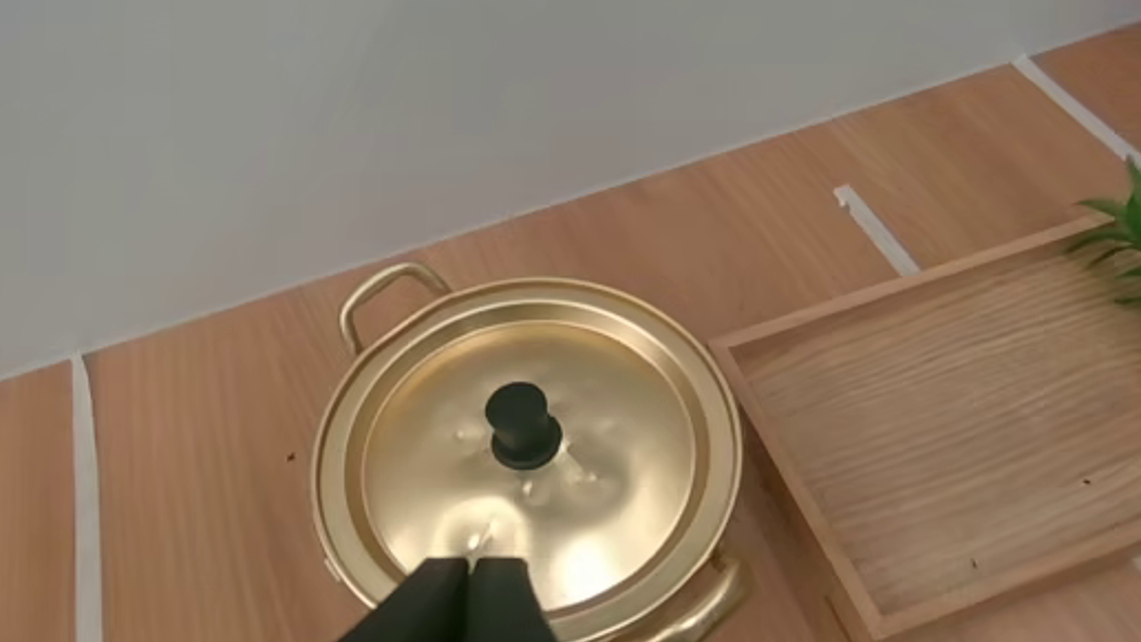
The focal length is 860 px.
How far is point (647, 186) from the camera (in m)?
0.53
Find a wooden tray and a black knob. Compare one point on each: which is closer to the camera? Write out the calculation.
Wooden tray: at (983, 431), depth ≈ 39.6 cm
Black knob: at (528, 437), depth ≈ 31.9 cm
Comparison: 31.9 < 39.6
Closer: black knob
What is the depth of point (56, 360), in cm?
48.5
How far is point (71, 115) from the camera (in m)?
0.38
